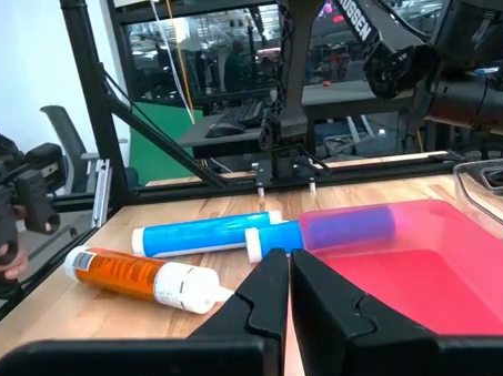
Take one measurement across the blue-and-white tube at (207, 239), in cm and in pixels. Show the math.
Actual span: about 4.4 cm
Edges: (205, 220), (209, 251)
Span in the image = sqrt((209 - 205)^2 + (251 - 220)^2) = 31 px
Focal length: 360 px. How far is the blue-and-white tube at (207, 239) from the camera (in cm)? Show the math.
Distance = focal length * actual span / span in the image = 360 * 4.4 / 31 = 51.1 cm
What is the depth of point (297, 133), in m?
0.714
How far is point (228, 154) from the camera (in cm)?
104.7
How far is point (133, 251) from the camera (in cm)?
50.7
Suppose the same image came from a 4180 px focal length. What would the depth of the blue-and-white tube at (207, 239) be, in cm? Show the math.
Distance = focal length * actual span / span in the image = 4180 * 4.4 / 31 = 593.3 cm
